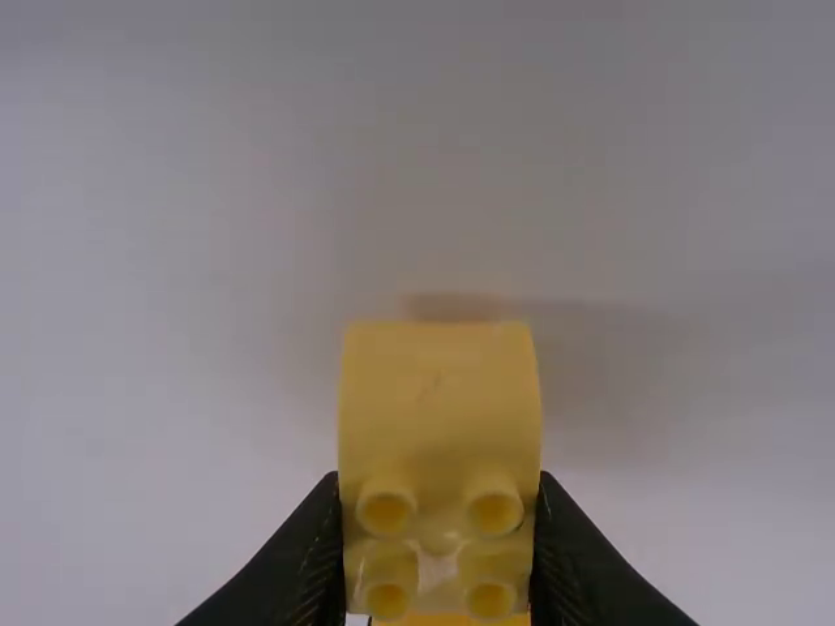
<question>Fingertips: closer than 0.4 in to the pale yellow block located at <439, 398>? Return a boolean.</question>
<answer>False</answer>
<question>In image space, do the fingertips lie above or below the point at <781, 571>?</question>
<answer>Above</answer>
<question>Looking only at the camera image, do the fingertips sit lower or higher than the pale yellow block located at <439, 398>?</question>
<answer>Lower</answer>
